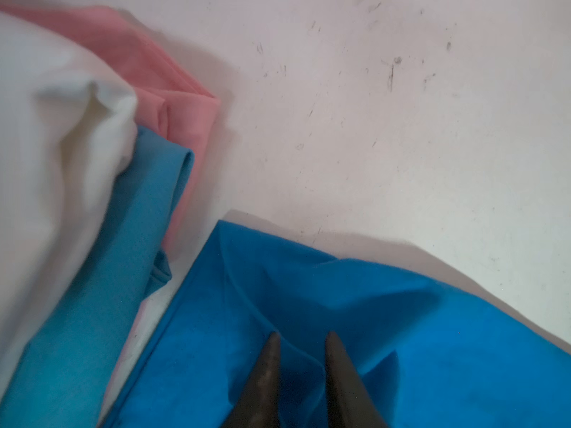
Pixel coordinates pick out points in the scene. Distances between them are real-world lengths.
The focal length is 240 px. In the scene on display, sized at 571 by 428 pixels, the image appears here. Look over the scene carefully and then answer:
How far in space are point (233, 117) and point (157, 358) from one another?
12.5 cm

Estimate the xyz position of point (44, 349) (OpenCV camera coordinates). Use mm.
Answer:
(-83, 44, 91)

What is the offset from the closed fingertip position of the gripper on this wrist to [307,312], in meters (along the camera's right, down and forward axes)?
(0.006, -0.001, 0.031)

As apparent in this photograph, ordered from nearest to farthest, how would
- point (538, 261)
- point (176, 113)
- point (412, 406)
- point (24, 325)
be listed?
1. point (24, 325)
2. point (176, 113)
3. point (412, 406)
4. point (538, 261)

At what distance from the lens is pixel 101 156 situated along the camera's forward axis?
0.080m

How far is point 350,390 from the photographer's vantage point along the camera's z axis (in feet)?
0.211

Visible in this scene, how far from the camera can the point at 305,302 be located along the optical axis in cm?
12.6

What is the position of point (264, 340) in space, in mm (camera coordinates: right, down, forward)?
(-11, 62, 127)

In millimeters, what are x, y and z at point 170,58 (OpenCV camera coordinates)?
(-60, -77, 130)

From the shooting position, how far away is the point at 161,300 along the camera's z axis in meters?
0.130

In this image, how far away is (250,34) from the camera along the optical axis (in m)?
0.143

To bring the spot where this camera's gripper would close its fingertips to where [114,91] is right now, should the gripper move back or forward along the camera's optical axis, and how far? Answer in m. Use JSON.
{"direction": "back", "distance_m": 0.021}

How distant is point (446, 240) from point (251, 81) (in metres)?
0.155

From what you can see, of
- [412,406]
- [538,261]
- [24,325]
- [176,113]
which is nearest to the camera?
[24,325]

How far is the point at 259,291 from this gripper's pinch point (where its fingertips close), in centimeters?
4.1

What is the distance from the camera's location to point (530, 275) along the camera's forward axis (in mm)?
158

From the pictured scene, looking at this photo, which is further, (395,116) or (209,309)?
(395,116)

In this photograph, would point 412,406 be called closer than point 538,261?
Yes

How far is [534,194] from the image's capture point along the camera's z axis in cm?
16.2

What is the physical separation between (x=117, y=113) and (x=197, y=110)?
4.4 centimetres

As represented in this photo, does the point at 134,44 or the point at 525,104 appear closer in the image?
the point at 134,44

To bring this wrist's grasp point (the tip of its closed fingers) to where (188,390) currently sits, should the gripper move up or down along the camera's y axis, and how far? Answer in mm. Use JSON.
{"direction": "down", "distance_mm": 34}

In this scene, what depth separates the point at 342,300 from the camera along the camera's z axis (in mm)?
126

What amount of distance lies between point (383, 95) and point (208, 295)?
155 mm

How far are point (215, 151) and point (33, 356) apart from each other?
104mm

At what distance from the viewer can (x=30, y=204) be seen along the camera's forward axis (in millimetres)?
75

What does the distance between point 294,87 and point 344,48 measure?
0.043m
